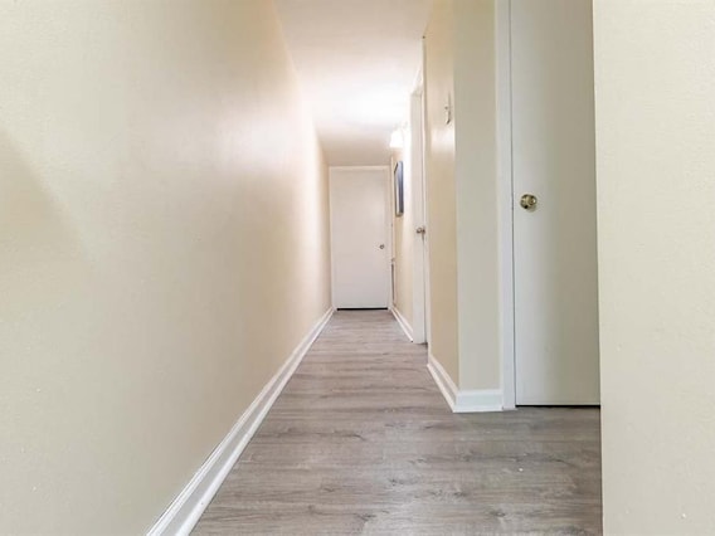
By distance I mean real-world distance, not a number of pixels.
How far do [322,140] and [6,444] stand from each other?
4496 millimetres

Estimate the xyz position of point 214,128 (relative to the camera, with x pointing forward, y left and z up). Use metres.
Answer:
(1.38, 0.43, 0.42)

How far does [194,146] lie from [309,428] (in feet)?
3.57

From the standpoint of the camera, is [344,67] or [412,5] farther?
[344,67]

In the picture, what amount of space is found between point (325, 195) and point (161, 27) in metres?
4.33

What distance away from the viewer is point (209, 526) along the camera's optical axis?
107 cm

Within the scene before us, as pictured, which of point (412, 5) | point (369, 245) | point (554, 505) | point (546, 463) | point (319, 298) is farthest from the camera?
point (369, 245)

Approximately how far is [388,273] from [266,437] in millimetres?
4647

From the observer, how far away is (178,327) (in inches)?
43.0

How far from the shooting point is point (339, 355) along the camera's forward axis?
10.4 ft

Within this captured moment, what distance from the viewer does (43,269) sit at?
24.9 inches

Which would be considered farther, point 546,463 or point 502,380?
point 502,380

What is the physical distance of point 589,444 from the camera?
1517mm

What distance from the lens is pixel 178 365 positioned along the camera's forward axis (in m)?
1.08

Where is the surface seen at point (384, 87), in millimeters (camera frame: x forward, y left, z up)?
(3424, -200, 1341)

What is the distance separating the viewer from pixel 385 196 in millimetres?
6173

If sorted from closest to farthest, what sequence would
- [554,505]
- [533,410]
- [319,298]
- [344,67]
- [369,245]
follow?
[554,505] → [533,410] → [344,67] → [319,298] → [369,245]

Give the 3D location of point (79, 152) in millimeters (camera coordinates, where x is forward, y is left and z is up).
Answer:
(716, 434, 180)

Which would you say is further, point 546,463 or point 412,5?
point 412,5

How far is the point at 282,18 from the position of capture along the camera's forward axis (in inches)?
95.3

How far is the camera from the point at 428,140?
2669 millimetres

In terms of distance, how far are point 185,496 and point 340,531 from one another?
14.5 inches

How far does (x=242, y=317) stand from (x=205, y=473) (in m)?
0.57
